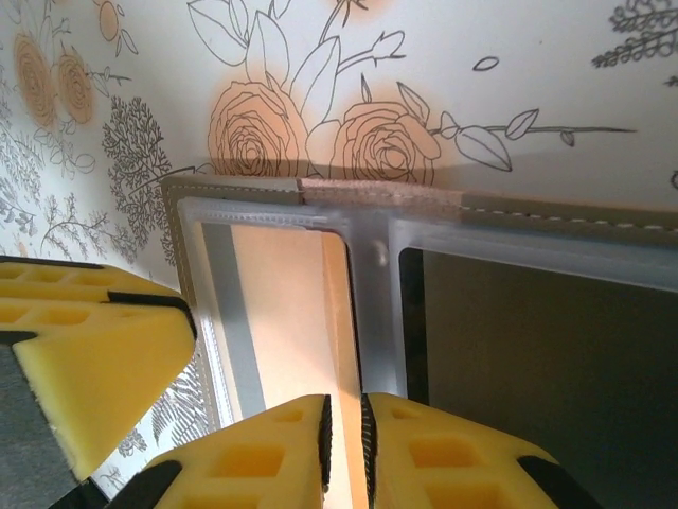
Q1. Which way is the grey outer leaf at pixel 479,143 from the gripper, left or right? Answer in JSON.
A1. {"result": "right"}

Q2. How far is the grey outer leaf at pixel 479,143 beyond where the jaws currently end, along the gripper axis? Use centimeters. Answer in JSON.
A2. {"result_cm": 0.9}

